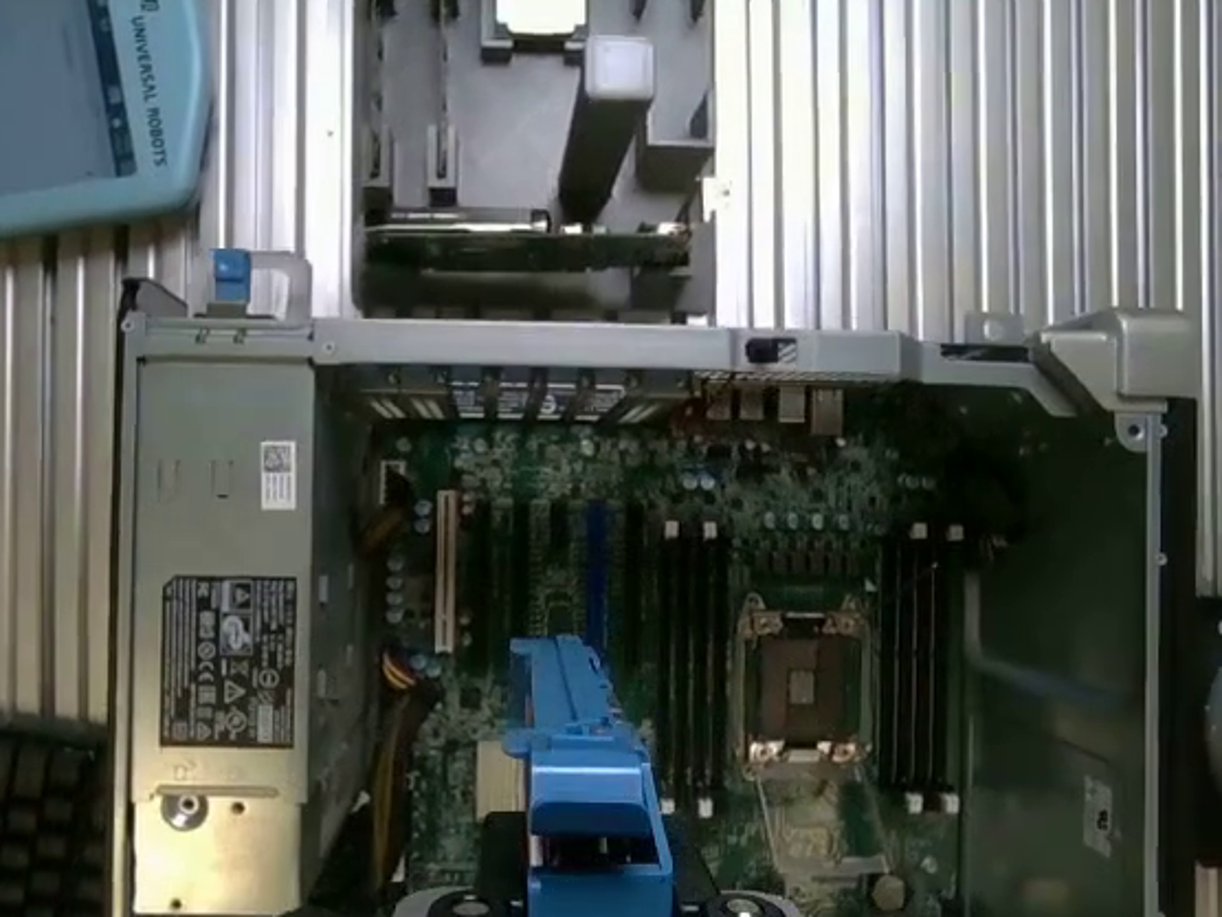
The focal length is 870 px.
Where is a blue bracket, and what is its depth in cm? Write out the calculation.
Pixel: (598, 869)
Opposite edges: (536, 835), (662, 821)
Span in pixels = sqrt((662 - 536)^2 + (835 - 821)^2) = 127 px
True span ≈ 1.7 cm
Distance = focal length * true span / span in pixels = 870 * 1.7 / 127 = 11.6 cm
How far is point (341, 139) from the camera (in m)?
0.489
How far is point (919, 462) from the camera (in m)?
0.480
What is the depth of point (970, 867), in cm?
47.5
